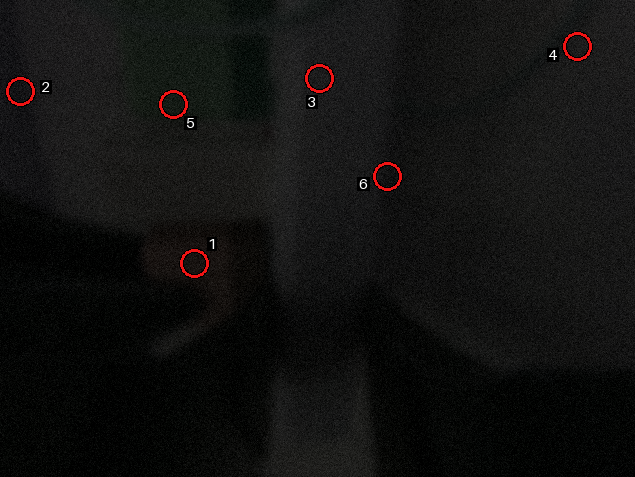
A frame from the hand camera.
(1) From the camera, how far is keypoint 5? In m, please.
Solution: About 0.120m
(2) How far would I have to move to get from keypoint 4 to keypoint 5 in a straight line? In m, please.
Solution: About 0.120m
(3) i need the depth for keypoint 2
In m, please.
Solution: About 0.506m
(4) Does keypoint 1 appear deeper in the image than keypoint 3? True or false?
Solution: True
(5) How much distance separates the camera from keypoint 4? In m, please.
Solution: About 0.111m
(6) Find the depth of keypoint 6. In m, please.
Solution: About 0.166m
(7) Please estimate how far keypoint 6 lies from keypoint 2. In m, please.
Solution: About 0.572m
